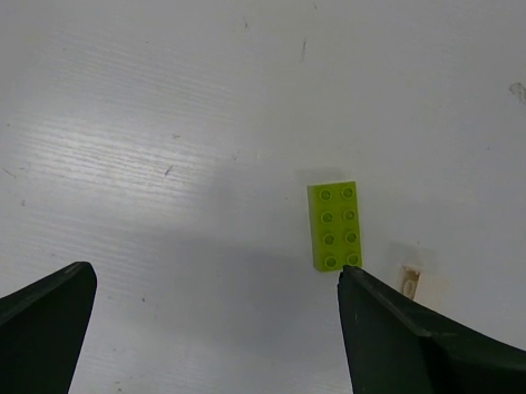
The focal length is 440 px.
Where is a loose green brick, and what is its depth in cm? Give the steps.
Pixel: (335, 225)
Opposite edges: (331, 184), (338, 270)
Size in pixels = √((338 − 331)² + (270 − 184)²) = 86 px
Real size ≈ 6.3 cm
Distance = focal length × real size ÷ size in pixels = 440 × 6.3 ÷ 86 = 32.2 cm
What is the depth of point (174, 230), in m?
0.327
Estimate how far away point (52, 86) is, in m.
0.316
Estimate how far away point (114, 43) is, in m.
0.315
